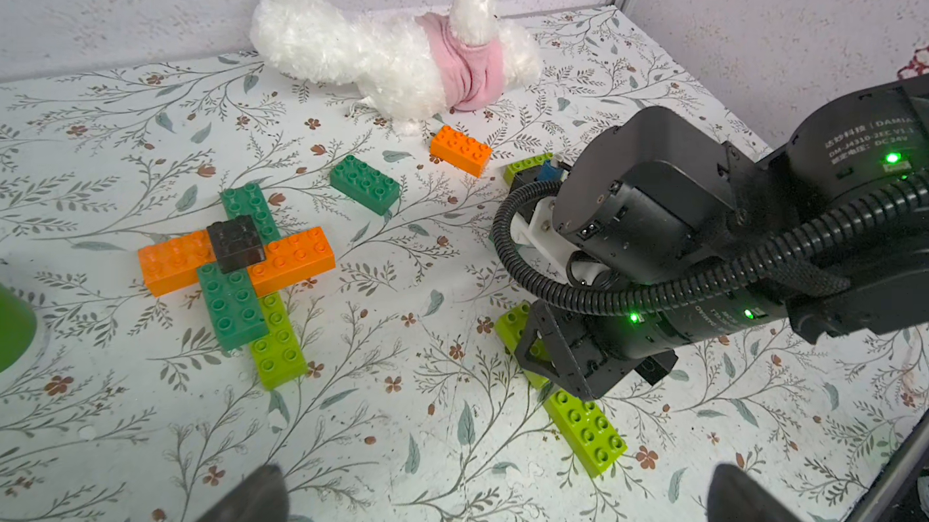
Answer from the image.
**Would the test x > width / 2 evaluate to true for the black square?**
no

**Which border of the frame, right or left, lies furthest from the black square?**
right

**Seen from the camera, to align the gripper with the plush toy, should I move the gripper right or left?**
left

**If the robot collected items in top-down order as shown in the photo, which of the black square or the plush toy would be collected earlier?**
the plush toy

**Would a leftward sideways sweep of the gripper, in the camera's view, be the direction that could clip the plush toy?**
yes

